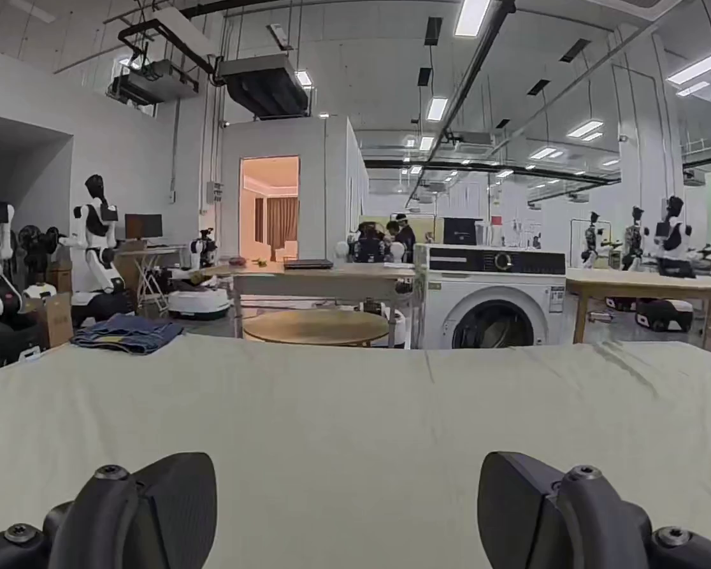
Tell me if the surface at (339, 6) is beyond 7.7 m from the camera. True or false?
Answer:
False
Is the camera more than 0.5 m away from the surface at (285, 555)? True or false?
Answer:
False
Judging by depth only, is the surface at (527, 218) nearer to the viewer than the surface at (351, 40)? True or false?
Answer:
False
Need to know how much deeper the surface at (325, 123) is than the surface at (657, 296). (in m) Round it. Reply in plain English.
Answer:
That's about 4.9 m.
